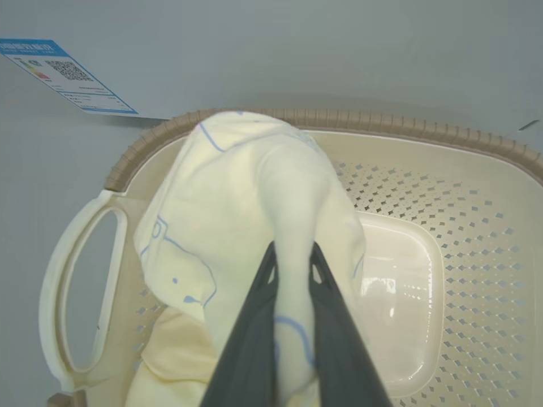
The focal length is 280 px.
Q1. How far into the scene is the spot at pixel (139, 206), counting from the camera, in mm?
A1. 193 mm

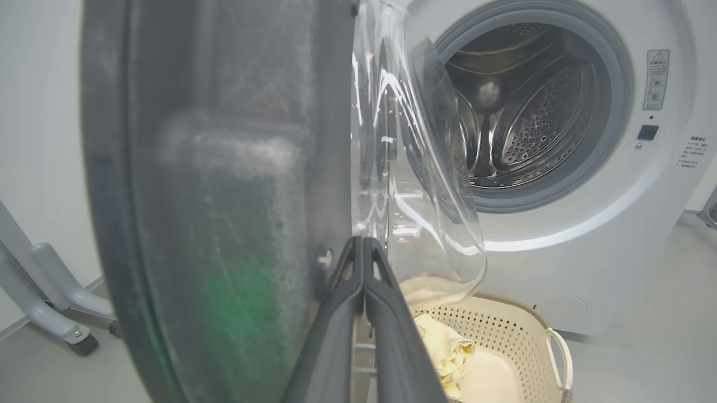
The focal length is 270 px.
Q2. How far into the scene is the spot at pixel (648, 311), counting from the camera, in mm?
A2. 667 mm

